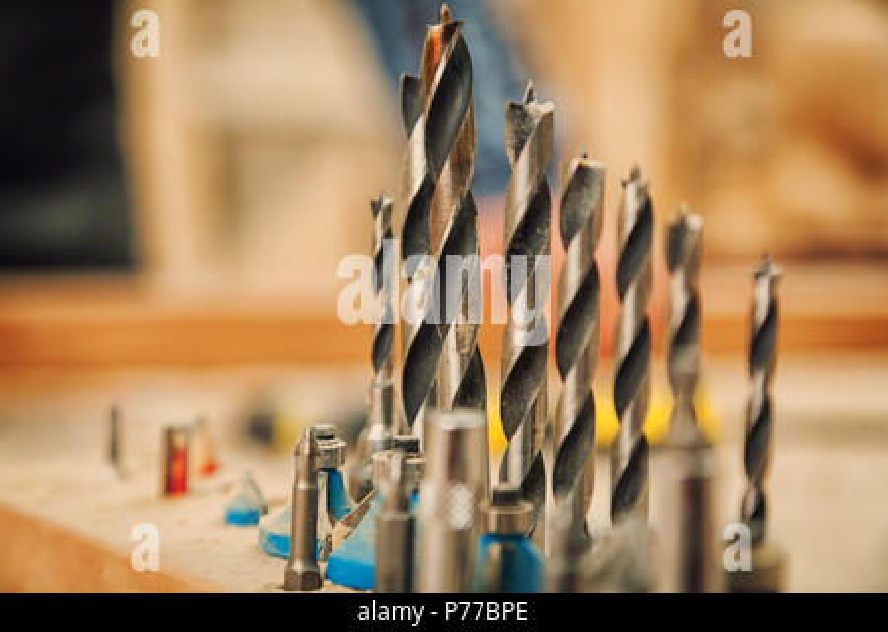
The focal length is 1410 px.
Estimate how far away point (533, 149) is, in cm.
26.8
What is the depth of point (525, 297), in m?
0.27
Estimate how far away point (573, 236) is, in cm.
27.3
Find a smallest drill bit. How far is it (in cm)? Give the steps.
Location: (760, 395)
Edge pixels: (754, 542), (766, 255)
Apparent span = sqrt((766 - 754)**2 + (542 - 255)**2) = 287 px
Real span ~ 5.9 cm
Distance = focal length * real span / apparent span = 1410 * 5.9 / 287 = 29.0 cm
